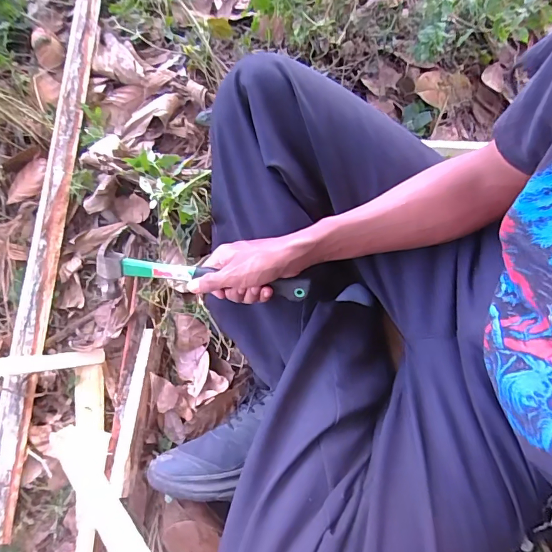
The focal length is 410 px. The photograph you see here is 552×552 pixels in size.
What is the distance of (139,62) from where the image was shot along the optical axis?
0.695 meters

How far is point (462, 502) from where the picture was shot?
425 millimetres

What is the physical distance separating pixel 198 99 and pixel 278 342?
424mm

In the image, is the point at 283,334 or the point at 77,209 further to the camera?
the point at 77,209

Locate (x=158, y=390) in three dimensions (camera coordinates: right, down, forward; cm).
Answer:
(-15.8, 15.3, 56.2)

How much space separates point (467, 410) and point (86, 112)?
2.300 ft

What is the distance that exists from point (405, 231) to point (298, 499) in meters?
0.295

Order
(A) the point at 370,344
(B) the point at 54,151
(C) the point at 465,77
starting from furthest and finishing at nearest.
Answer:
(C) the point at 465,77 → (B) the point at 54,151 → (A) the point at 370,344

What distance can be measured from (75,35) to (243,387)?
26.85 inches

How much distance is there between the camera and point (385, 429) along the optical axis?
1.533 feet

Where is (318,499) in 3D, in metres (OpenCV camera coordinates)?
(0.041, 0.218, 0.419)

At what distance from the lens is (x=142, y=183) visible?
541 mm

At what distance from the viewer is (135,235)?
2.094ft

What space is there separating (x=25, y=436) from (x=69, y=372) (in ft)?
0.309

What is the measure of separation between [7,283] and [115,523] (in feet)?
1.221

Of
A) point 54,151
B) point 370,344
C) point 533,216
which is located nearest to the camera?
point 533,216

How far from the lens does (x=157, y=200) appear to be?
1.793 ft

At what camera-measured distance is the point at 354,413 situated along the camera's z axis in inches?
18.81

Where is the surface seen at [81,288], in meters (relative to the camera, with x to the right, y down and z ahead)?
(-0.303, 0.018, 0.640)

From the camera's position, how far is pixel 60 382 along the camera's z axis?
0.604m

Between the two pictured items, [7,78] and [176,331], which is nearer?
[176,331]

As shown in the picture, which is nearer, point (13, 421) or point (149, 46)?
point (13, 421)

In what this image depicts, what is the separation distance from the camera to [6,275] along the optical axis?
0.621 meters
